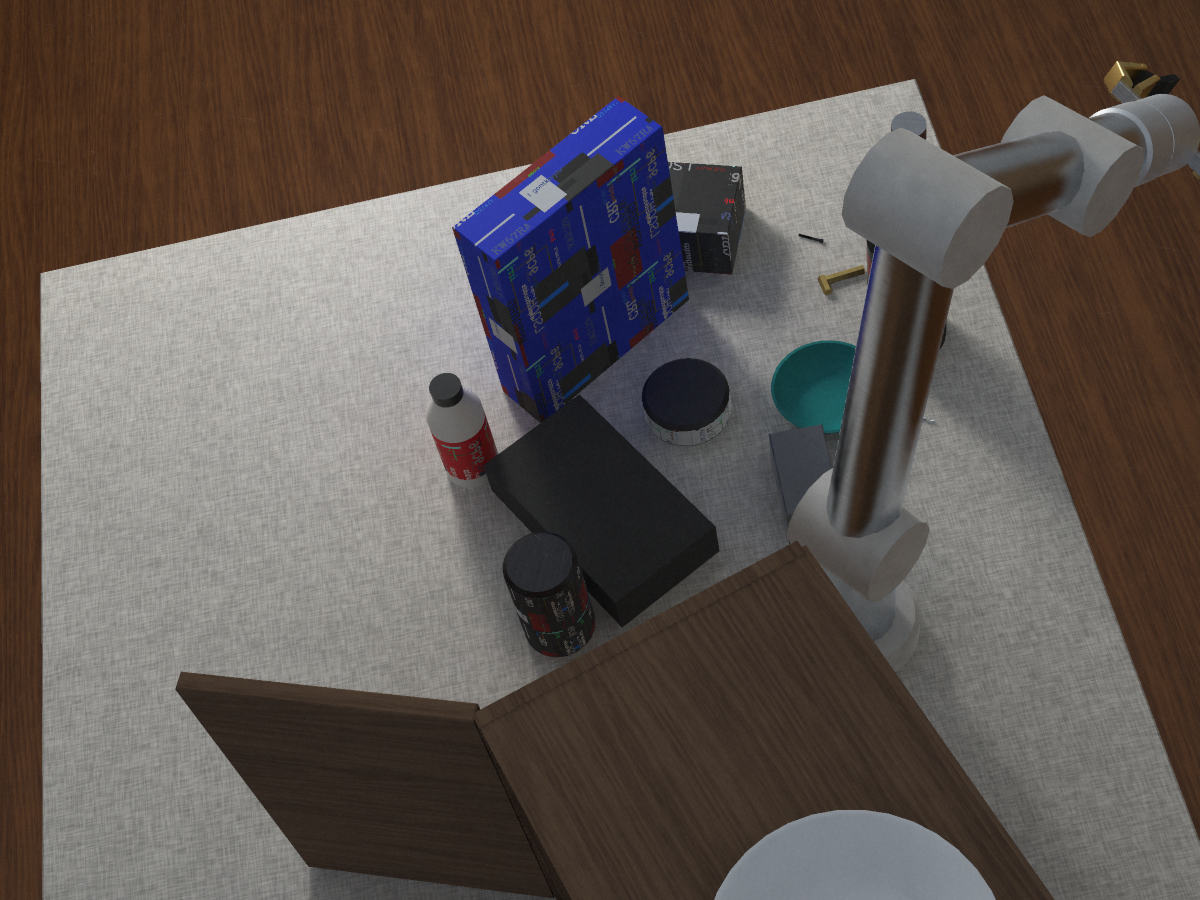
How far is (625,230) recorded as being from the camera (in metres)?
1.736

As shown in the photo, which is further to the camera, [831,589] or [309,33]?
[309,33]

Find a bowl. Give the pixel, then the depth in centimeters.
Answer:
(814, 384), 181.4 centimeters

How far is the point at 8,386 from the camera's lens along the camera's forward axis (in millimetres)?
3097

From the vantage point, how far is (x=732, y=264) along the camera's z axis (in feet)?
6.231

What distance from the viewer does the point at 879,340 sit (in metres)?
1.330

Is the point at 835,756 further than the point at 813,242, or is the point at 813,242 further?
the point at 813,242

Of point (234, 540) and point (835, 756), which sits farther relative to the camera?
point (234, 540)

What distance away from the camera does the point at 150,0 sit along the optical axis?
140.32 inches

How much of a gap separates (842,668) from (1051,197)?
385 millimetres

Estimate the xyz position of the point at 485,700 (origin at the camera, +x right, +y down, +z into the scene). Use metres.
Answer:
(-0.104, 0.226, 1.681)

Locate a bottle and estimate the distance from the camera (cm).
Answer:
[460, 431], 172.7 cm

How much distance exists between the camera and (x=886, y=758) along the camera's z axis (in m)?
1.216

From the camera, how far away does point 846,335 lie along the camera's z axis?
6.054ft

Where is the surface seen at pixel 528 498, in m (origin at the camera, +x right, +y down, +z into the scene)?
(-0.067, 0.045, 1.735)

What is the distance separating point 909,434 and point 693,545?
0.340 m

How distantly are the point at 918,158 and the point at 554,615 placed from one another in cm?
56.9

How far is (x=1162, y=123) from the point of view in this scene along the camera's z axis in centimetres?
148.1

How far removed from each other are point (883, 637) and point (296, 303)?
0.733 meters
